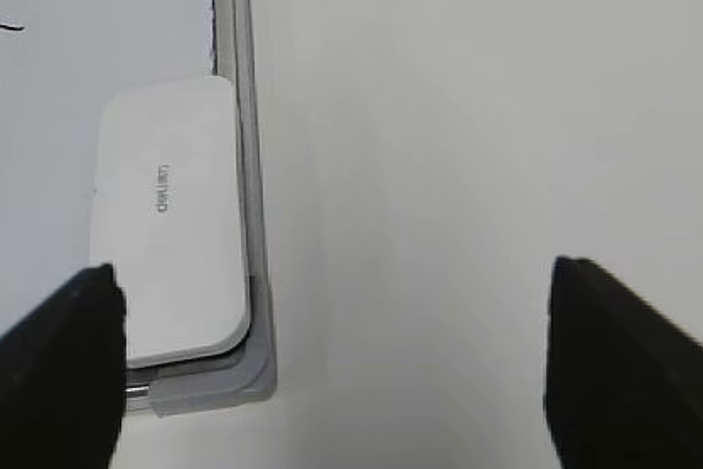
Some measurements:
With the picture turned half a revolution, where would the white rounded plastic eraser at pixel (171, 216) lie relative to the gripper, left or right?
right

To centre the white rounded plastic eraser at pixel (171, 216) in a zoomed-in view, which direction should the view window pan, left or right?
left

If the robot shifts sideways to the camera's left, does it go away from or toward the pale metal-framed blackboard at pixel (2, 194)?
toward

